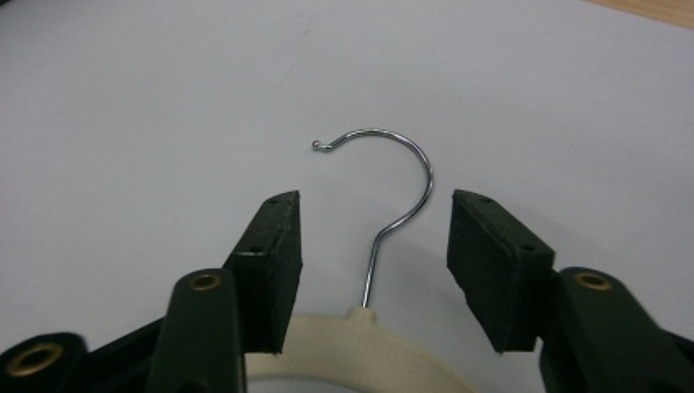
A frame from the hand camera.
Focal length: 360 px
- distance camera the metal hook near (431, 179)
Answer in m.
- The metal hook near (431, 179) sits about 0.144m away.
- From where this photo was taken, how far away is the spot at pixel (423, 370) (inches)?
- The camera is 4.3in from the spot at pixel (423, 370).
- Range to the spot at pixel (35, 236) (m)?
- Approximately 0.138m.
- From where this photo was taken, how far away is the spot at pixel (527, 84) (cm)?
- That's 16.9cm.
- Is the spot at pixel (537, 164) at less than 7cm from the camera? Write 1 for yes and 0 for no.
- 0
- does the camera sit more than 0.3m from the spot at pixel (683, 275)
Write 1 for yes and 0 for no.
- 0
